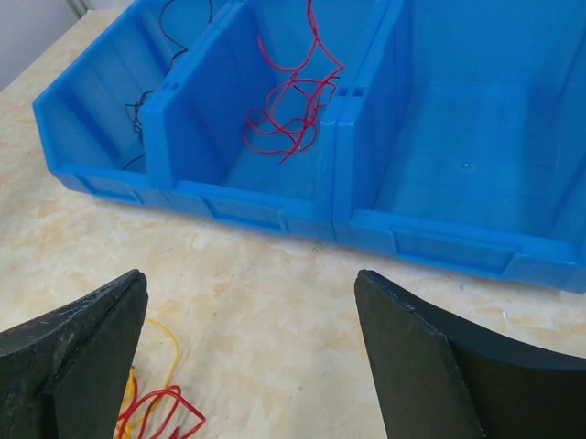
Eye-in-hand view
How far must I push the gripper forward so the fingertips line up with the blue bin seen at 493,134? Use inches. ~8 inches
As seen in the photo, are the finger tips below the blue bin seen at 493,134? yes
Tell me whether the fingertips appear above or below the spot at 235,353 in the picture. above
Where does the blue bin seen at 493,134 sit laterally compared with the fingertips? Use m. right by 0.21 meters
